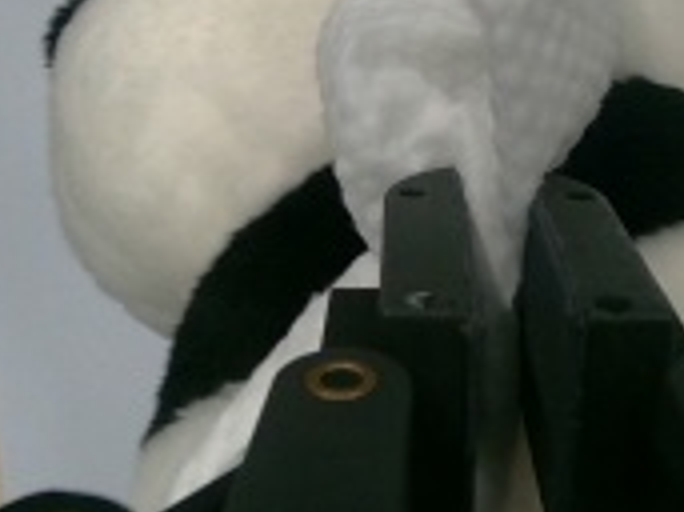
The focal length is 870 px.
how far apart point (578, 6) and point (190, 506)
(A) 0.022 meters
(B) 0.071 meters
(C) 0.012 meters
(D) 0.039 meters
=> (B)
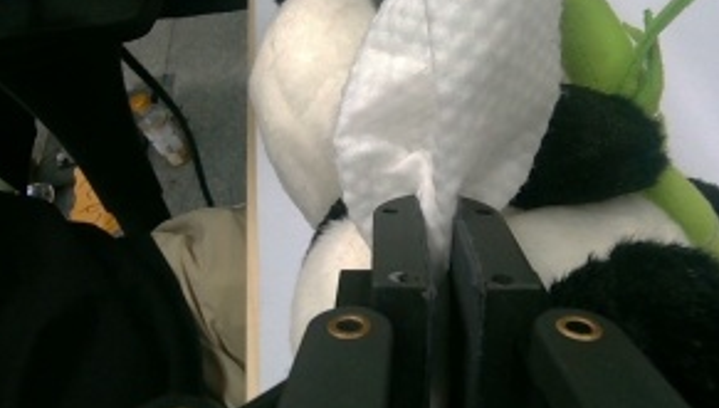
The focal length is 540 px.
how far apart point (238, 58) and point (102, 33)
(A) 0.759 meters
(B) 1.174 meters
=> (B)
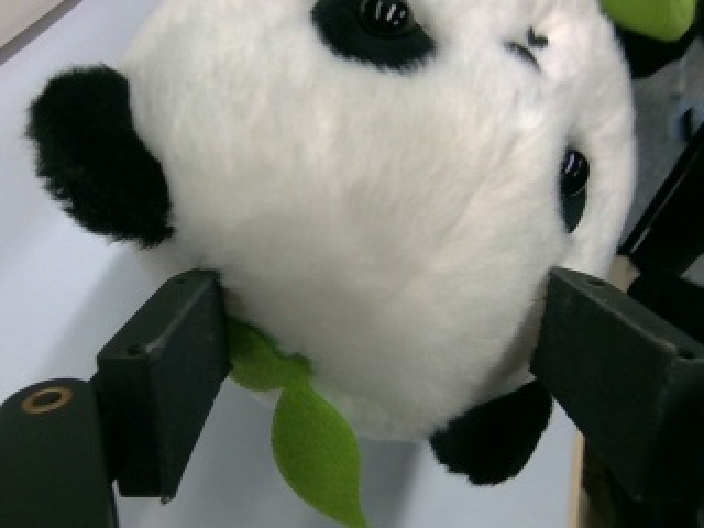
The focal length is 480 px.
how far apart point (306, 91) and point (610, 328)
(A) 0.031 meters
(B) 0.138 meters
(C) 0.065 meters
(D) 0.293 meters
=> (C)
